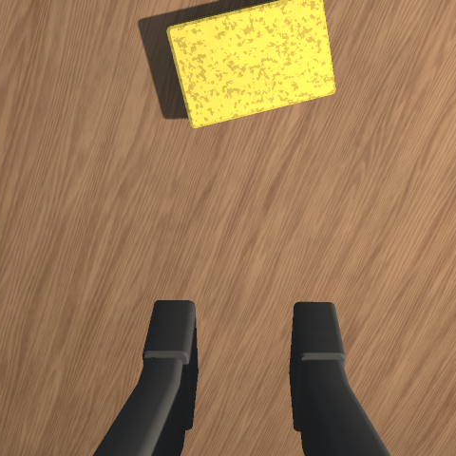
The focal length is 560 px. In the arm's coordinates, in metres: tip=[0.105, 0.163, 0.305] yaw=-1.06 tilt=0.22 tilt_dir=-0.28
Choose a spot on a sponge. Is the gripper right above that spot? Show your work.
Sponge: at (252, 59)
Spot straight below the gripper: (183, 113)
Offset right in the image ≈ 0.048 m
Offset up in the image ≈ 0.044 m
Image right, in the arm's axes = (cos(yaw), sin(yaw)) = (cos(-1.06), sin(-1.06)) = (0.489, -0.872)
Image up, in the arm's axes = (-sin(yaw), cos(yaw)) = (0.872, 0.489)
Move = offset right × image right + offset up × image up = 0.048 × (0.489, -0.872) + 0.044 × (0.872, 0.489) = (0.062, -0.020) m
New position = tip + move = (0.105, 0.163) + (0.062, -0.020) = (0.167, 0.143) m
Distance to move = √(0.062² + (-0.020)²) = 0.065 m
Lined up (within 0.02 m)? 0.065 ≥ 0.02, so no
